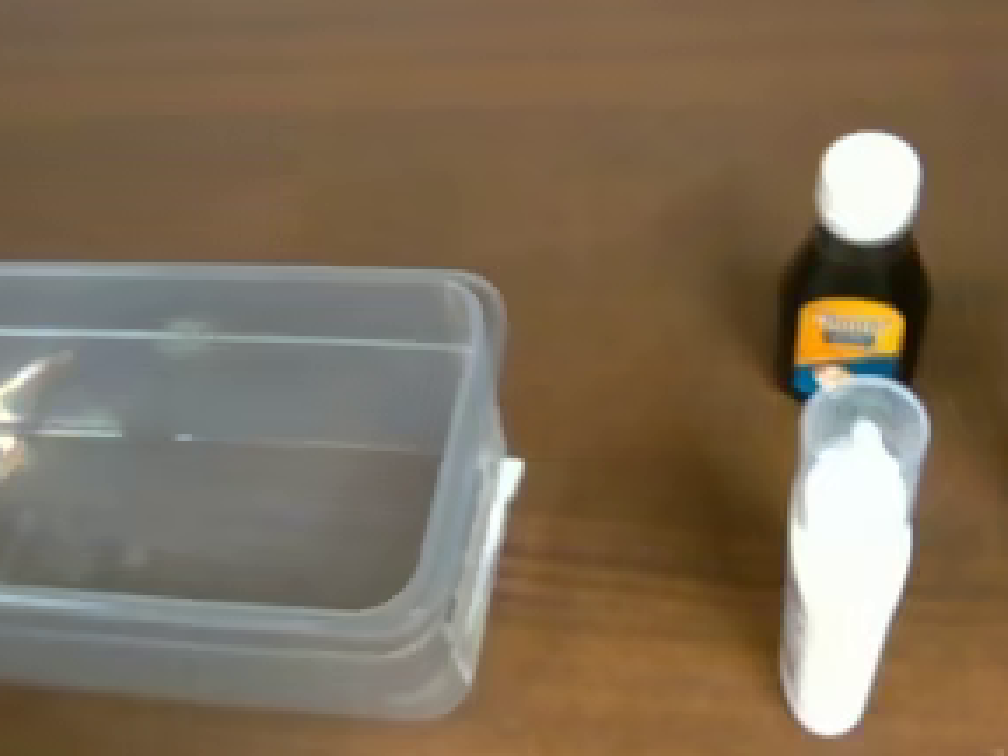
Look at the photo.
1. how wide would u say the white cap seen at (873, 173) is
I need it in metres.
0.030 m.
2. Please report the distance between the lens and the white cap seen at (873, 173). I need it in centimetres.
35.8 cm.
